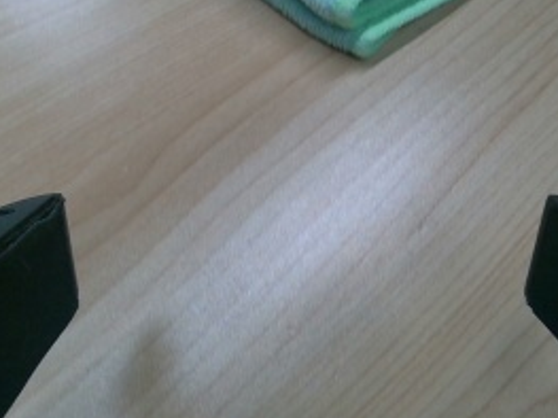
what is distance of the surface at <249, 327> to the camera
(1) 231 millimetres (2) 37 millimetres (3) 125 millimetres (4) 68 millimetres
3
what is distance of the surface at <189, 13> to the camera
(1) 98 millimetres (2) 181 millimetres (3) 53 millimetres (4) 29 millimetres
2
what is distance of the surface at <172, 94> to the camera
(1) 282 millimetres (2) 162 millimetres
2
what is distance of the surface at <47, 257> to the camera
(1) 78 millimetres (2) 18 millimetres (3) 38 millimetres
1
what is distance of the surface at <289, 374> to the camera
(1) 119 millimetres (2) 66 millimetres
1
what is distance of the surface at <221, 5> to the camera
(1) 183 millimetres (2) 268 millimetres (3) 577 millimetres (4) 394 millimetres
1
